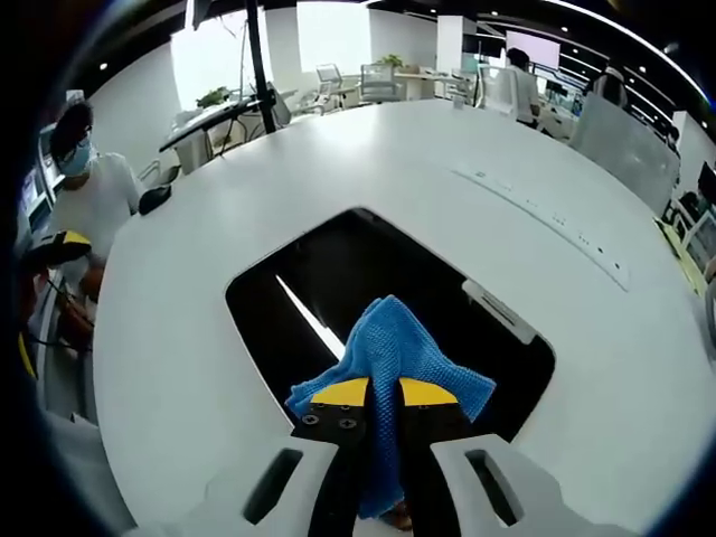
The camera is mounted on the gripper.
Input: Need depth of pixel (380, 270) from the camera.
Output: 0.187 m
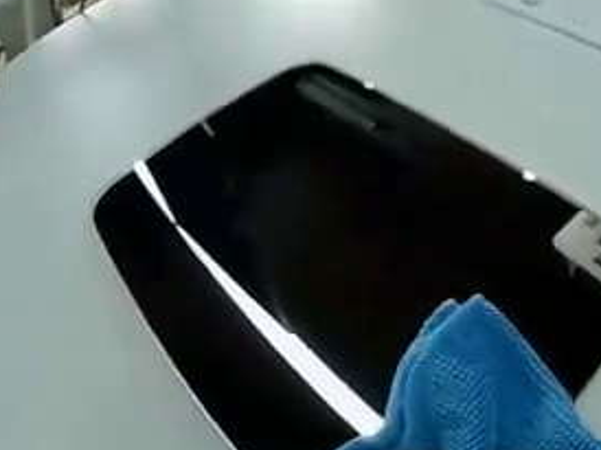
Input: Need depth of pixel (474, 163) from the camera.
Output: 0.201 m
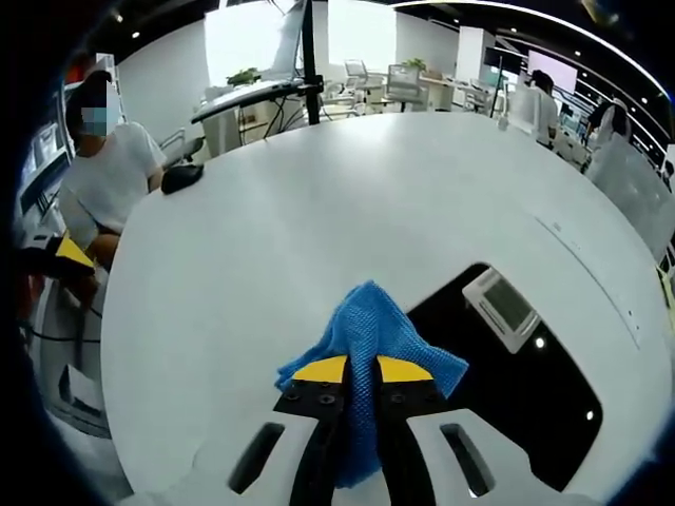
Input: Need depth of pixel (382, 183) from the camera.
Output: 0.271 m
